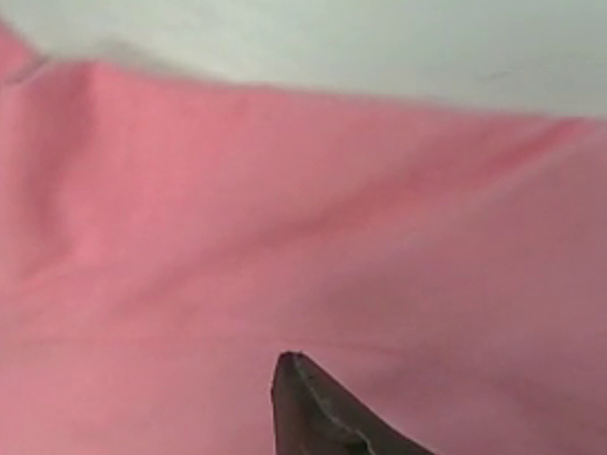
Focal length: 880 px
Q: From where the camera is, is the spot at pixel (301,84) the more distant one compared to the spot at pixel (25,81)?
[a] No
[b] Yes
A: [a]
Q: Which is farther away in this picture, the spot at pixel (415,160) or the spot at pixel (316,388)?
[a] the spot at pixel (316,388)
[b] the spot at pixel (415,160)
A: [b]
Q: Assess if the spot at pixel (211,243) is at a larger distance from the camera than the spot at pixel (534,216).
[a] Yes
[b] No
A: [a]
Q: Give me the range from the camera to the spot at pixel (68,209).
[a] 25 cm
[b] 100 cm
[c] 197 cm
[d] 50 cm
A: [a]
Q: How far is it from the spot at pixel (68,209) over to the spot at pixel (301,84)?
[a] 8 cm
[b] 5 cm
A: [a]
